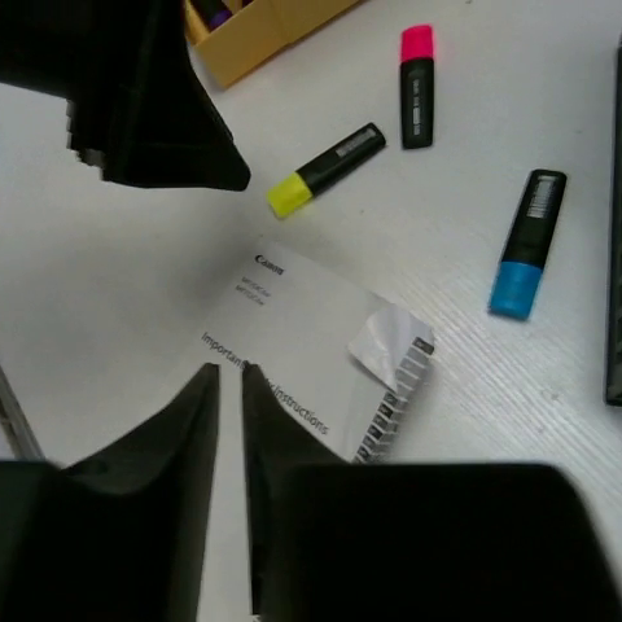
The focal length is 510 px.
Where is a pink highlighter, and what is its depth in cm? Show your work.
Position in the image: (417, 39)
Endpoints: (401, 86), (433, 86)
Size in pixels = 433 - 401 = 32 px
Actual size: about 2.5 cm
Distance from the camera = focal length * actual size / size in pixels = 510 * 2.5 / 32 = 39.8 cm
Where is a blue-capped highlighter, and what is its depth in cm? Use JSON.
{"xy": [521, 262], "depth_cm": 33.0}
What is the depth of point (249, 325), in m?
0.401
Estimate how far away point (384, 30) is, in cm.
44.1
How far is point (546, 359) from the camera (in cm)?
32.3
